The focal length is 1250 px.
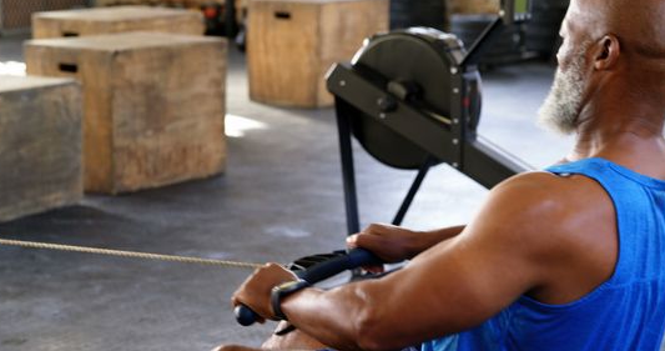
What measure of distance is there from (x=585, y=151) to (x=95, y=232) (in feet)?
11.7

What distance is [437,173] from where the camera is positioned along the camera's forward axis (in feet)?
21.2

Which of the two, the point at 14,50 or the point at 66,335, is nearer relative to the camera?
the point at 66,335

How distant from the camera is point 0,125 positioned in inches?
204

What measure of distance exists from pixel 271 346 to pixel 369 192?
12.0ft

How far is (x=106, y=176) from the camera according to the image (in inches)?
229

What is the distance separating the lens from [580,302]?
5.46 feet

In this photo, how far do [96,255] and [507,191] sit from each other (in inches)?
132

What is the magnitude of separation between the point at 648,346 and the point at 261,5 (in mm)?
6949

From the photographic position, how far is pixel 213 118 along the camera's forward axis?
6.26m

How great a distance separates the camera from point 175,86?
6.04 meters

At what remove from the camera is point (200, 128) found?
6.19 m

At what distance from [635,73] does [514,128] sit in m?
5.98

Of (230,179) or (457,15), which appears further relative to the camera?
(457,15)

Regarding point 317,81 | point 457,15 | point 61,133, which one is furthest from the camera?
point 457,15

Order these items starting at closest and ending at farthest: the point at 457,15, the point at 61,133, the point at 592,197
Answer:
the point at 592,197
the point at 61,133
the point at 457,15

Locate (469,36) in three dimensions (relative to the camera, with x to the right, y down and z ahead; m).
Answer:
(1.10, -1.11, 10.05)

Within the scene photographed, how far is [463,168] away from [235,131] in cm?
347

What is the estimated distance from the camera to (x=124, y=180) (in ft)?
19.2

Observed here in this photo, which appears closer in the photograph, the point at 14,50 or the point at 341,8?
the point at 341,8

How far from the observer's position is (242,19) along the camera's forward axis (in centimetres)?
1259

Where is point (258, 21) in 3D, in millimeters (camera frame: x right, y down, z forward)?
(-507, -1057, 8612)

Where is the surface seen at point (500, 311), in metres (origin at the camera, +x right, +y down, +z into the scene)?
(0.23, 0.18, 1.69)
